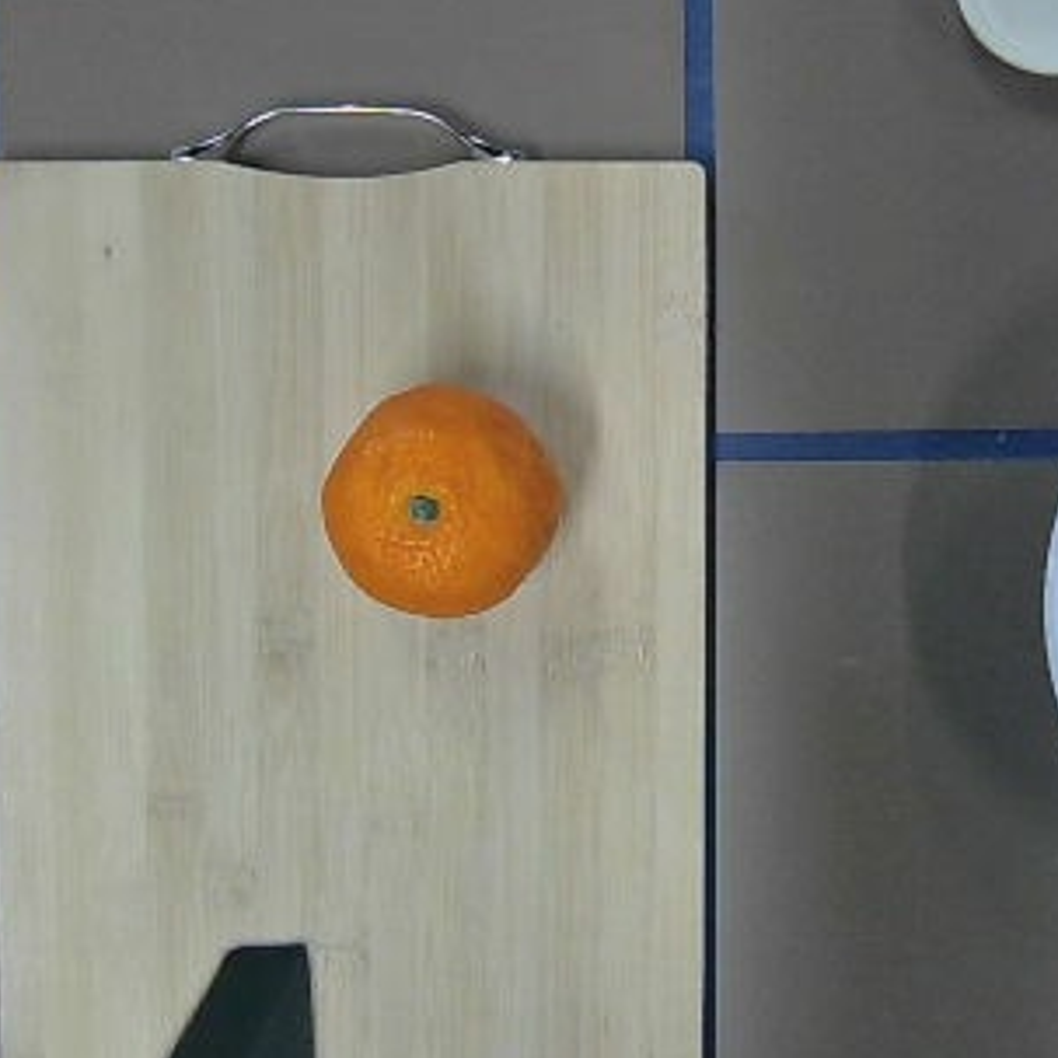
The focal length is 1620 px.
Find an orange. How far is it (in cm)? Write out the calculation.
Position in the image: (441, 494)
Opposite edges: (390, 606), (493, 400)
Apparent span = sqrt((493 - 390)^2 + (606 - 400)^2) = 230 px
Physical span: about 7.1 cm
Distance from the camera = focal length * physical span / apparent span = 1620 * 7.1 / 230 = 50.0 cm
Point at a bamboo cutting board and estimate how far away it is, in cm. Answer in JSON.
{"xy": [249, 752], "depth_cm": 55.0}
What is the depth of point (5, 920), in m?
0.557
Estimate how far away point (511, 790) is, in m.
0.550
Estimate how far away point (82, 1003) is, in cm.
55.7
